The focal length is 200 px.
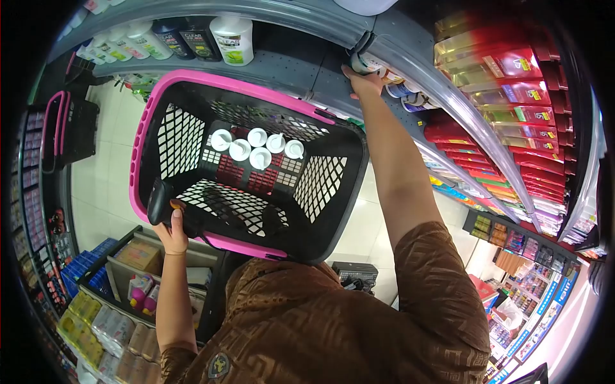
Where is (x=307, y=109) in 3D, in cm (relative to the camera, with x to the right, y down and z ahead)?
(-0.7, -20.4, 39.4)

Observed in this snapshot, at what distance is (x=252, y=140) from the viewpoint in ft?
1.988

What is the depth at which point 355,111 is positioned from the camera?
55.5 cm

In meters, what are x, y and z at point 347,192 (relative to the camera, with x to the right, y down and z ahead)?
(0.092, -0.027, 0.494)

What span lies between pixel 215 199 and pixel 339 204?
1.334 ft

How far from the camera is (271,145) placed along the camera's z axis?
2.049ft

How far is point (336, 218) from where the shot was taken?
50.8cm

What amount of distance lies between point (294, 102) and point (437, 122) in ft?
1.794

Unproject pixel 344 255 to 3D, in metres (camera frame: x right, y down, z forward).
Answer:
(0.270, 0.422, 1.541)

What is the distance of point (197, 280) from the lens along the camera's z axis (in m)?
1.048

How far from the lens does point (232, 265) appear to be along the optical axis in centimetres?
69.9

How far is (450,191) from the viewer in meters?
1.343

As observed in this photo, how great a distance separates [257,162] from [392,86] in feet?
1.631

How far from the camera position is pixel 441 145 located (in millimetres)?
596

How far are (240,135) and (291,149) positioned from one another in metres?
0.301

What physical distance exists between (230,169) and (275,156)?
8.15 inches

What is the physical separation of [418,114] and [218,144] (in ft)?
2.280

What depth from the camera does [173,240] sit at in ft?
1.051
